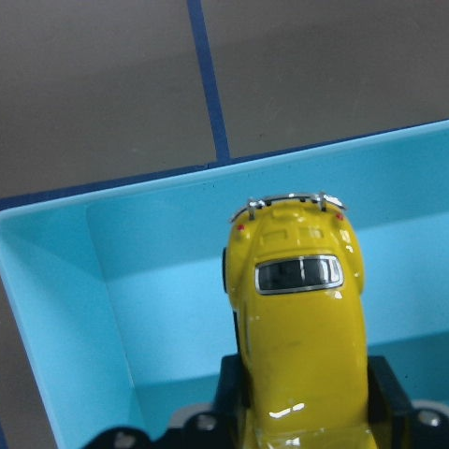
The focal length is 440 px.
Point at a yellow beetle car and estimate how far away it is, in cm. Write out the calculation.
Pixel: (292, 266)
Endpoints: (236, 325), (363, 318)
Size in pixels = √((363 − 236)² + (325 − 318)²) = 127 px
True size ≈ 4.2 cm
Distance from the camera = focal length × true size ÷ size in pixels = 440 × 4.2 ÷ 127 = 14.6 cm
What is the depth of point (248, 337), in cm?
14.1
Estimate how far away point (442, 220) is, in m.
0.34
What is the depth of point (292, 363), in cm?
13.7
